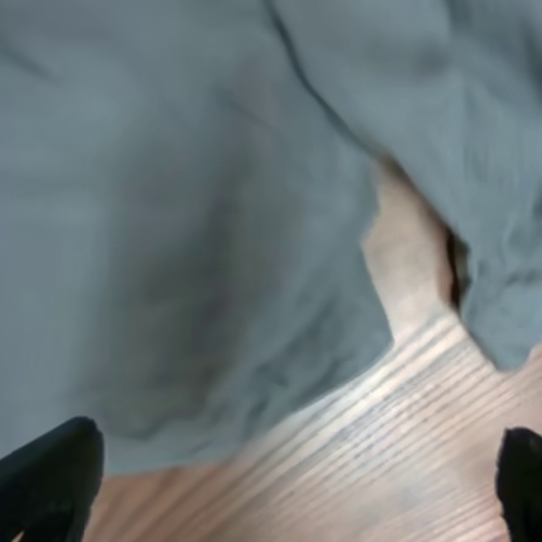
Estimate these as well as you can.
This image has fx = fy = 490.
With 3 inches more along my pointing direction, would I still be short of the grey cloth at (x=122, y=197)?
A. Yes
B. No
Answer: A
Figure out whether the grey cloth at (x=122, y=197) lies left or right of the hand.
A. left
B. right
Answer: A
